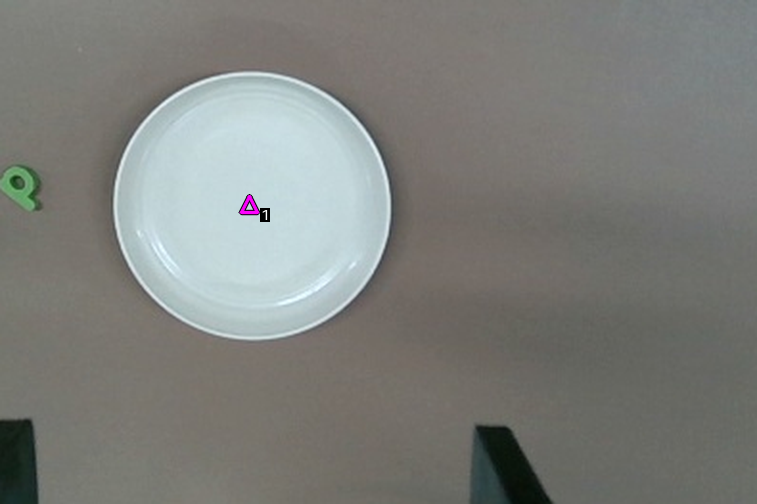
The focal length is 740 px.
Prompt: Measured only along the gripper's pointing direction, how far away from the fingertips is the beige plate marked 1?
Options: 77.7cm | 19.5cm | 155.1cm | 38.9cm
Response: 38.9cm

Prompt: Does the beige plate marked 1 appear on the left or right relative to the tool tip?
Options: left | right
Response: left

